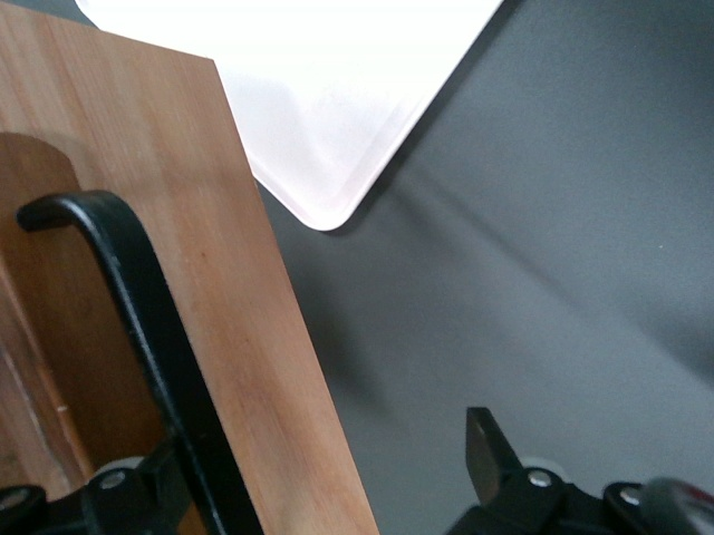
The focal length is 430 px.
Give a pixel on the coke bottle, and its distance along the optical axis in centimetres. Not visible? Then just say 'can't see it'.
can't see it

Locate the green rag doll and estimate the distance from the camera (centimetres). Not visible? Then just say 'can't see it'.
can't see it

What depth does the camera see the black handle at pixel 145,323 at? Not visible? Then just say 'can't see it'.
~10.4 cm

